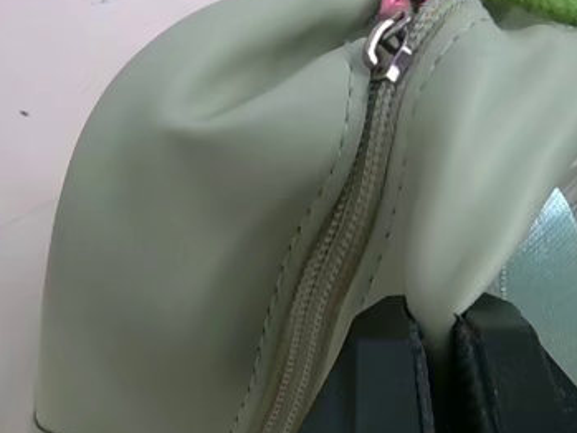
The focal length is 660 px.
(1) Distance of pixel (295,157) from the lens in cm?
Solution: 10.5
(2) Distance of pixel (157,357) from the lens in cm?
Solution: 11.6
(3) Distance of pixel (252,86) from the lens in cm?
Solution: 11.7
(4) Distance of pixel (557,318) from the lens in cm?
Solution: 11.5
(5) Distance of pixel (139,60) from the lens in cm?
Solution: 12.2
